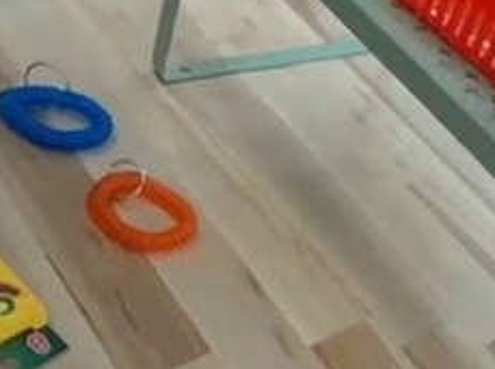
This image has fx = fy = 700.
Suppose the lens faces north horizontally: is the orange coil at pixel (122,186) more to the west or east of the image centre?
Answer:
West
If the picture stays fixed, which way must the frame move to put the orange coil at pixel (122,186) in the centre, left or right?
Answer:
Left
